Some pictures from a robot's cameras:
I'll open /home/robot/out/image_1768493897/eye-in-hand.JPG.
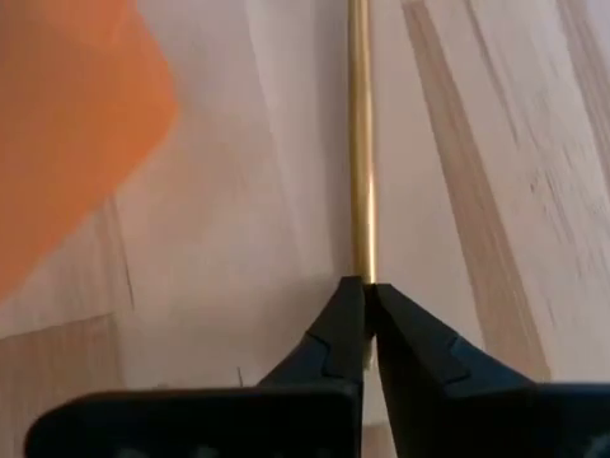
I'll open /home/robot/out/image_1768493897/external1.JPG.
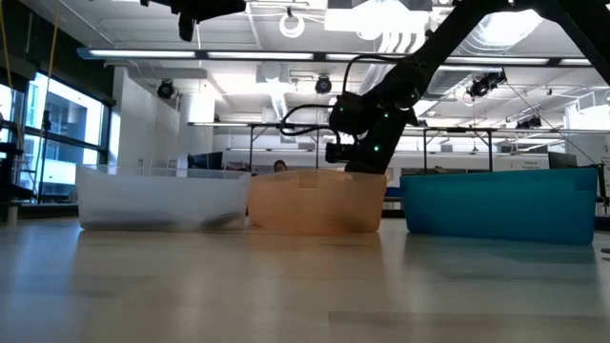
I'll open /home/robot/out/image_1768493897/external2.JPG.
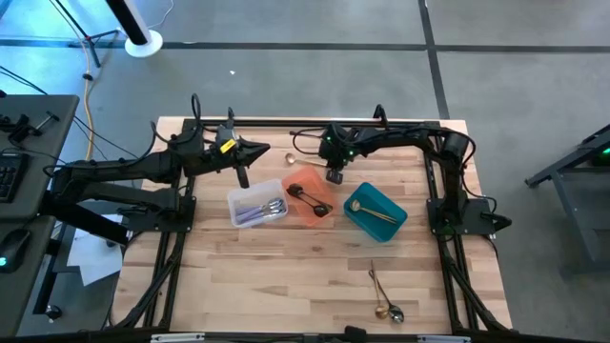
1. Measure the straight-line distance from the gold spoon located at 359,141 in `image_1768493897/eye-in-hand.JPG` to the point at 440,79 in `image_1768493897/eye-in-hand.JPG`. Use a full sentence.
In the real scene, the gold spoon located at 359,141 in `image_1768493897/eye-in-hand.JPG` and the point at 440,79 in `image_1768493897/eye-in-hand.JPG` are separated by 2.2 centimeters, point to point.
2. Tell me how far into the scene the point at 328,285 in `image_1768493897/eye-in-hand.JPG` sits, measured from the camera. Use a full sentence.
Seen from the camera, the point at 328,285 in `image_1768493897/eye-in-hand.JPG` lies at a depth of 9.1 centimeters.
